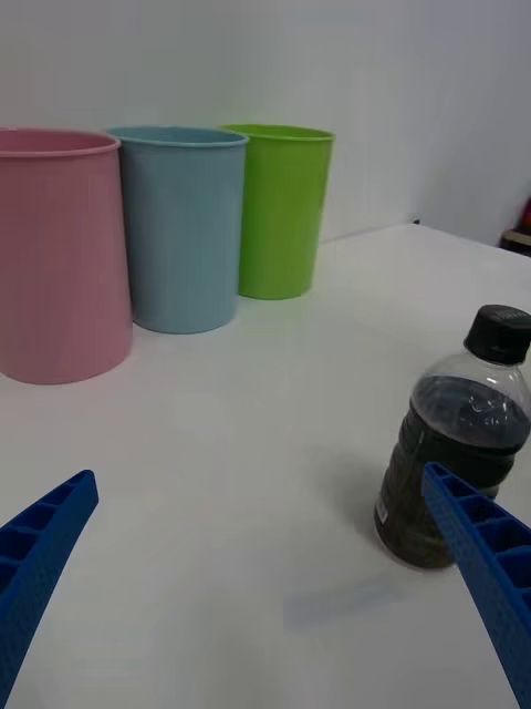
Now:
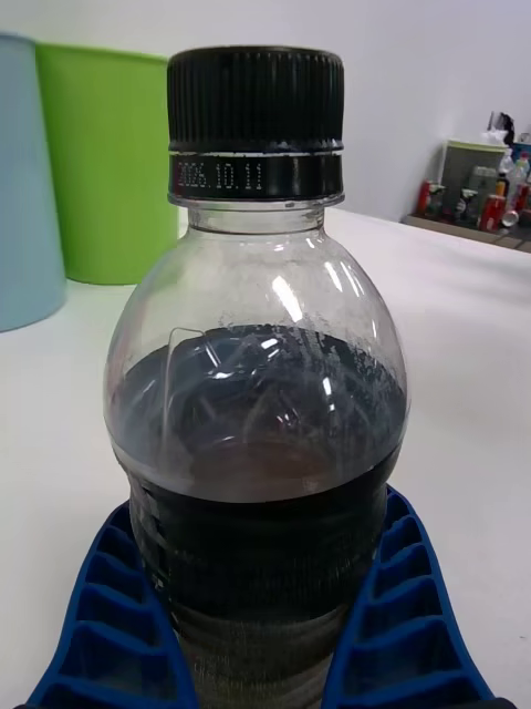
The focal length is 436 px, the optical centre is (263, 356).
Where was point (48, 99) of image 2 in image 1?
[245, 170]
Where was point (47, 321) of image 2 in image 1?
[227, 326]
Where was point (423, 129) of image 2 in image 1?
out of view
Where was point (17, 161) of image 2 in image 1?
[229, 220]
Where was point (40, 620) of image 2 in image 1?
[274, 504]
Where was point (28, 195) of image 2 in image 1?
[231, 241]
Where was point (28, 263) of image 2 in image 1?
[223, 286]
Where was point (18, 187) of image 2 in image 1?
[227, 237]
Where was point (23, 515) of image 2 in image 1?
[250, 451]
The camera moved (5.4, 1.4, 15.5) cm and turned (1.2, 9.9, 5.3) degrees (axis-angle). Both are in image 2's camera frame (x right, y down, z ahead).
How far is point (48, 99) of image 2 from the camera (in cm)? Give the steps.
Same point in image 1: (245, 170)
Lens distortion: small
Without the rotation = (245, 170) rotated by (-1.2, -9.9, -5.3) degrees = (152, 182)
Shift in x = 152 - 48 = 104 px
Pixels from centre = 152 - 263 = -111 px
Depth = (focal length * move right - pixels from centre * move ahead) / shift = (436 * 5.4 - (-111) * 15.5) / 104 = (2354.4 - (-1720.5)) / 104 = 4074.9 / 104 = 39.2 cm
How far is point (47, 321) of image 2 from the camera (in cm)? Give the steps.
Same point in image 1: (227, 326)
Lens distortion: small
Without the rotation = (227, 326) rotated by (-1.2, -9.9, -5.3) degrees = (147, 342)
Shift in x = 147 - 47 = 100 px
Pixels from centre = 147 - 263 = -116 px
Depth = (focal length * move right - pixels from centre * move ahead) / shift = (436 * 5.4 - (-116) * 15.5) / 100 = (2354.4 - (-1798)) / 100 = 4152.4 / 100 = 41.5 cm
